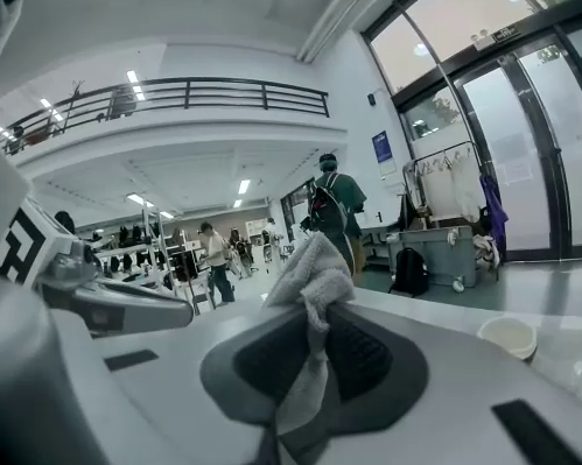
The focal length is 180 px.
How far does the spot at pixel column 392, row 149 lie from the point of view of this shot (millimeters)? Roughly 2088 mm.
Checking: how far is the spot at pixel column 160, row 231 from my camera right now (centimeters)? Roughly 237.9 cm.
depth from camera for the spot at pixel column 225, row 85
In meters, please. Roughly 2.325 m.
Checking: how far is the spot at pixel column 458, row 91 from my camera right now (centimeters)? Roughly 115.4 cm.
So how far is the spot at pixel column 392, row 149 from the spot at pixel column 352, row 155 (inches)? Roughly 33.4 in.
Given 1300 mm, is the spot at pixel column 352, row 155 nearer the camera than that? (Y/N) N.
